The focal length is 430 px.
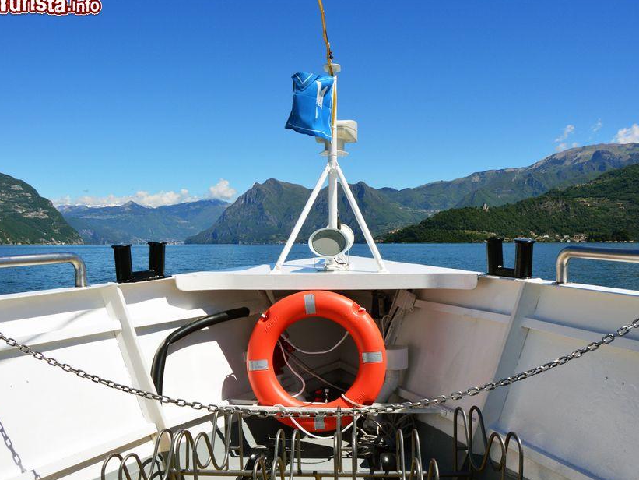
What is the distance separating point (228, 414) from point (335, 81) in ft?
8.51

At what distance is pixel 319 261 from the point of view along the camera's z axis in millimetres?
4003

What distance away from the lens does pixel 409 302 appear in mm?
3343

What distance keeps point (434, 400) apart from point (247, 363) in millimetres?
1220

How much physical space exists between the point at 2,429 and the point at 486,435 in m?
2.44

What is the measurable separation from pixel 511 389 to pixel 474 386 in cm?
30

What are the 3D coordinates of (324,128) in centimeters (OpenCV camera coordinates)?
(5, -89, 340)

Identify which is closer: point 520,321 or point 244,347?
point 520,321

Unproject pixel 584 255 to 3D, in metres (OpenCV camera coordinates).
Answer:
(1.34, 0.08, 2.11)

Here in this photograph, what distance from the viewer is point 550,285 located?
2317 millimetres

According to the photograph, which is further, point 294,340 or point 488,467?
point 294,340

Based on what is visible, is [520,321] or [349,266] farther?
[349,266]

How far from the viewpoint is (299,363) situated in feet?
11.3

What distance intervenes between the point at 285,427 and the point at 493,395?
1.53 metres

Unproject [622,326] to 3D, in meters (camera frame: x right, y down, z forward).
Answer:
(1.38, 0.39, 1.91)

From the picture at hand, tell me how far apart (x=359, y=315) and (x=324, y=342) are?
1.28m

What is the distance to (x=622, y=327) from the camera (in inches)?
70.1

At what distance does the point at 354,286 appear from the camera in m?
2.85

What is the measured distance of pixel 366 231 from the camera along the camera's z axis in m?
3.38

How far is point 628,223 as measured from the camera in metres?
70.3

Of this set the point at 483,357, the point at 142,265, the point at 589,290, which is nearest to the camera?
the point at 589,290

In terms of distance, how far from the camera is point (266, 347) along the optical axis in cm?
276

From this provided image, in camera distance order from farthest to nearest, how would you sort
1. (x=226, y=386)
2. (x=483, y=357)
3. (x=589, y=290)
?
(x=226, y=386) → (x=483, y=357) → (x=589, y=290)
